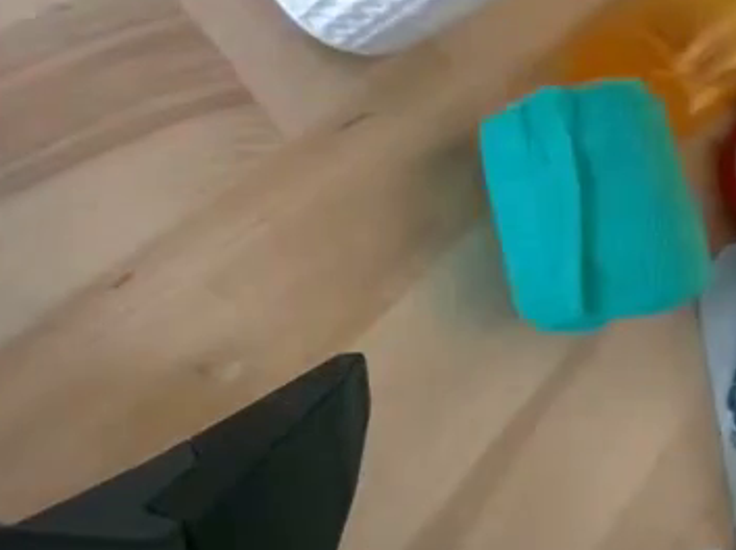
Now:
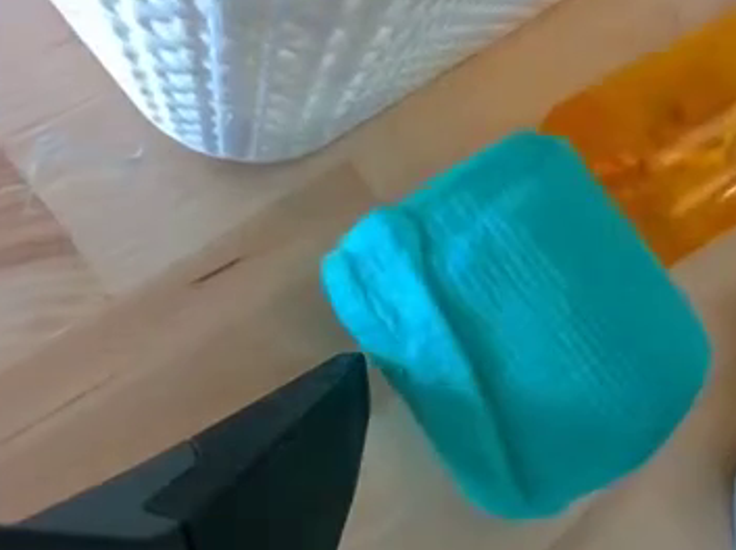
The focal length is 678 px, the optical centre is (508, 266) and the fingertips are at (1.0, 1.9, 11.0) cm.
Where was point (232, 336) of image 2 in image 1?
[369, 171]
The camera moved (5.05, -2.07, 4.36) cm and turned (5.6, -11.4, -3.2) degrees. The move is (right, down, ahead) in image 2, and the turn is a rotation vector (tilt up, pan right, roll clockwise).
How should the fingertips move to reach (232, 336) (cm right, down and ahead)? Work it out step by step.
Match in image 1: (369, 171)
Lens distortion: small
Without the rotation = (369, 171) rotated by (-5.6, 11.4, 3.2) degrees = (510, 236)
Disparity in x = 510 - 232 = 278 px
Pixels from centre = 510 - 508 = 2 px
Depth = (focal length * move right - pixels from centre * move ahead) / disparity = (678 * 5.05 - 2 * 4.36) / 278 = (3423.9 - 8.72) / 278 = 3415.18 / 278 = 12.3 cm
Right of the camera = (x - centre x) * depth / focal length = (232 - 508) * 12.3 / 678 = -5.0 cm
Down from the camera = (y - centre y) * depth / focal length = (336 - 266) * 12.3 / 678 = 1.3 cm
From the fingertips = (right, down, depth) - fingertips = (-5.0, 1.3, 12.3) - (1.0, 1.9, 11.0) = (-6.0, -0.6, 1.3) cm
Between the fingers? no
